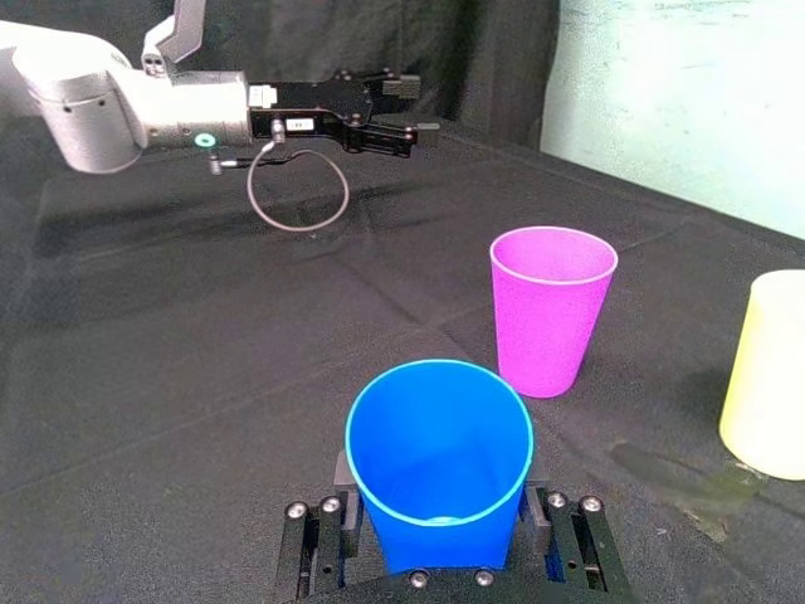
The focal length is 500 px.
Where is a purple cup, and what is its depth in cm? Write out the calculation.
Pixel: (551, 271)
Edges: (553, 227), (553, 395)
Size in pixels = 395 - 227 = 168 px
Real size: about 9.5 cm
Distance = focal length * real size / size in pixels = 500 * 9.5 / 168 = 28.3 cm
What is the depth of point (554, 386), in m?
0.276
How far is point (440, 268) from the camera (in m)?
0.413
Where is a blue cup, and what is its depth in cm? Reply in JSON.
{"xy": [440, 434], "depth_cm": 18.8}
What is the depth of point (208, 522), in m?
0.225
